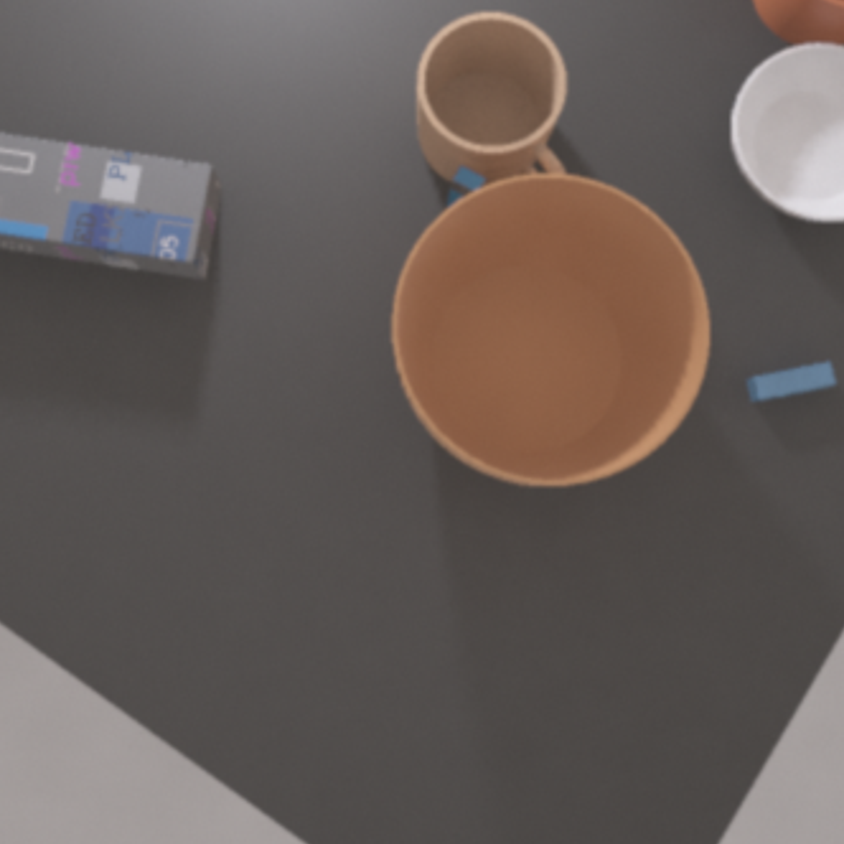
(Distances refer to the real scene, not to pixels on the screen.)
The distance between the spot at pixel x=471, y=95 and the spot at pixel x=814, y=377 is 31.3 cm.
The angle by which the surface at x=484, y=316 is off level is 0°.
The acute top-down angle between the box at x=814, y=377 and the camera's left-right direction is 11°.
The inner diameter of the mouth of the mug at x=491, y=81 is 8.9 cm.
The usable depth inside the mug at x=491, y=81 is 8.0 cm.
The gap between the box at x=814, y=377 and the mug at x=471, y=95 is 17.7 cm.
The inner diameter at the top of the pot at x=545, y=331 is 18.5 cm.
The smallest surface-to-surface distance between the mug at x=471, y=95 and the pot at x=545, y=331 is 1.3 cm.
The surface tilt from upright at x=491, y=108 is 90°.
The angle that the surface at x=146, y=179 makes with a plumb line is 90°.
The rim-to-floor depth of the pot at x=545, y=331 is 11.6 cm.
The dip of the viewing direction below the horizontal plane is 83°.
